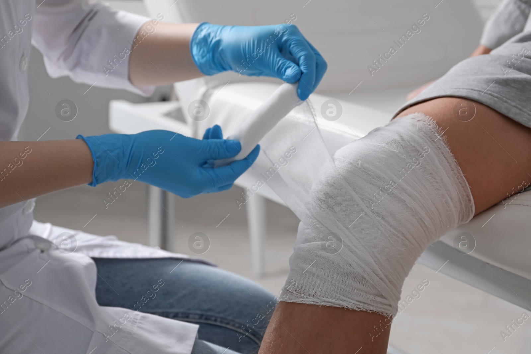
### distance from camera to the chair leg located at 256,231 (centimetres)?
161.3 centimetres

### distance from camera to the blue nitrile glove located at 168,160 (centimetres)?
83.3 centimetres

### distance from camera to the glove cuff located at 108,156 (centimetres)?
79.8 centimetres

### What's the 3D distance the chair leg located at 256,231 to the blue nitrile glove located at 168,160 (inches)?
31.4 inches

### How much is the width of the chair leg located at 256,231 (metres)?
0.036 metres

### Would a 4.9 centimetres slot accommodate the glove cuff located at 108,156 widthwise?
no

